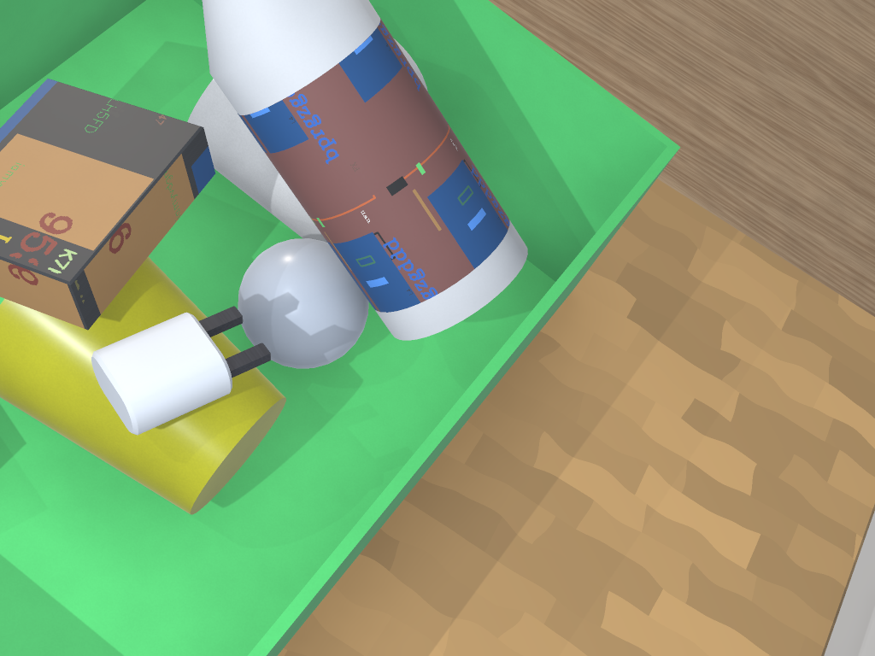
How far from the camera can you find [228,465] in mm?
602

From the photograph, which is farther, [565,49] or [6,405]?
[565,49]

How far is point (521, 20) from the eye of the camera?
216.8 cm

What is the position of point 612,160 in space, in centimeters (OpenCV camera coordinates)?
(7.8, -7.5, 69.1)

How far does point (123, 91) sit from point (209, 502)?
214 mm

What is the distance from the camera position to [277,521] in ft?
2.126

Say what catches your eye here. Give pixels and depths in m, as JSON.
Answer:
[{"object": "plug", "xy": [171, 369], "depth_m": 0.556}, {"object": "box", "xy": [89, 196], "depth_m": 0.561}]

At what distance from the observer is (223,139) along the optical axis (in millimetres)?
688

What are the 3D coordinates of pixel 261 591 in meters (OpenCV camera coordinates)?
(-0.072, 0.107, 0.630)

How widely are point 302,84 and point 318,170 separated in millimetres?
35

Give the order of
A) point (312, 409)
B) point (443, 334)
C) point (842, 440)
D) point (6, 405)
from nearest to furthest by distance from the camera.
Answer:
1. point (6, 405)
2. point (312, 409)
3. point (443, 334)
4. point (842, 440)

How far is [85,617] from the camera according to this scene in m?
0.601

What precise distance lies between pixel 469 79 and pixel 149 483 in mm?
242

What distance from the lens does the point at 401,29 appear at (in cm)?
71.2

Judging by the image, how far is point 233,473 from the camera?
633mm

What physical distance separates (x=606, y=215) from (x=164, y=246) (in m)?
0.203

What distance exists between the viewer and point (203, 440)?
1.905 ft
